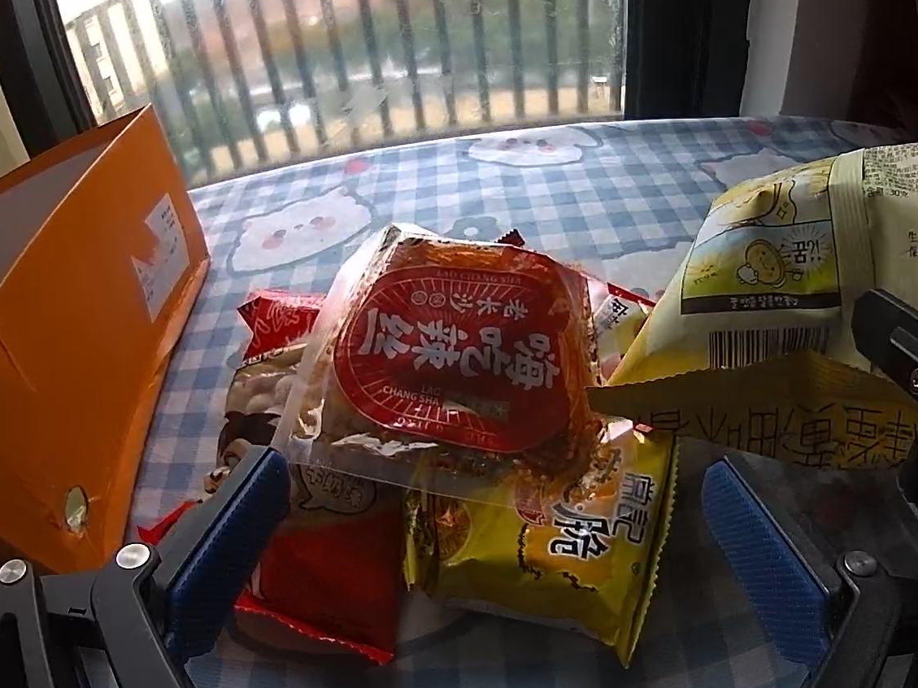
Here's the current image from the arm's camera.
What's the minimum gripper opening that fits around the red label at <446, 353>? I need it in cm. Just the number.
7.0
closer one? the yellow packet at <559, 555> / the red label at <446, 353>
yellow packet
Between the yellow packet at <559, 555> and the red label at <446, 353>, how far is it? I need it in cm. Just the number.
6.8
